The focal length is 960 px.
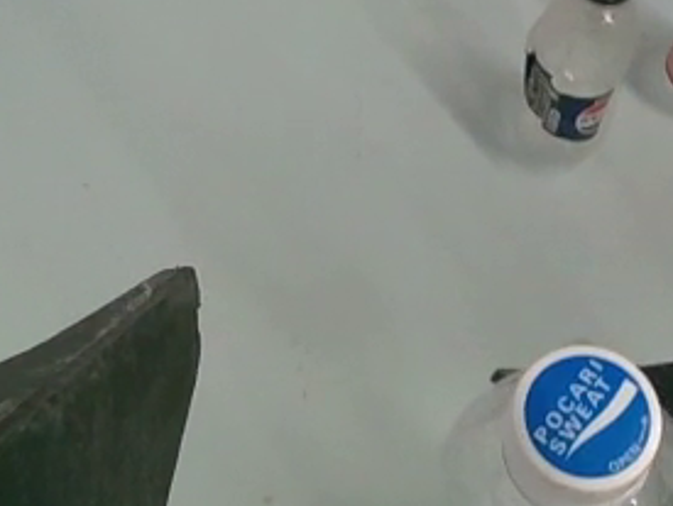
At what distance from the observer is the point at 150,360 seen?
13.2 centimetres

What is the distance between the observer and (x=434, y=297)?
55.1 cm

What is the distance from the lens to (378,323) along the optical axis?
543 millimetres

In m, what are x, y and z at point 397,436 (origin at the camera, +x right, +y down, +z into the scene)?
(0.033, 0.097, 0.515)

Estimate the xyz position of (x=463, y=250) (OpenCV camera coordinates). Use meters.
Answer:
(0.076, -0.002, 0.565)

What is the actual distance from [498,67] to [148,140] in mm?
231

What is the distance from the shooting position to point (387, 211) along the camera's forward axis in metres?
0.577

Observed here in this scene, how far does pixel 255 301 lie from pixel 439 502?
150 mm

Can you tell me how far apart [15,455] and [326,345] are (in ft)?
1.464

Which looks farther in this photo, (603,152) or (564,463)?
(603,152)

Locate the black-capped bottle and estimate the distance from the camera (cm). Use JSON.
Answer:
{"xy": [573, 59], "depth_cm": 50.5}

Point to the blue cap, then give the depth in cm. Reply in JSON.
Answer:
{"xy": [583, 416], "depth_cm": 18.3}

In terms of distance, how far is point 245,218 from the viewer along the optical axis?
1.885ft

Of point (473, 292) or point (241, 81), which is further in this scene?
point (241, 81)

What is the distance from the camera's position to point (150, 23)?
64.3 centimetres

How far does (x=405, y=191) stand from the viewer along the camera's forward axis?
0.583 metres

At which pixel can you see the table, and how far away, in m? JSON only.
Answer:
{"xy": [150, 79], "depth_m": 0.621}

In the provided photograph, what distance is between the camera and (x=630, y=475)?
0.178 m

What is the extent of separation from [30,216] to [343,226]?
0.592 feet

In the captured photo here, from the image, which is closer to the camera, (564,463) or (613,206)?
(564,463)
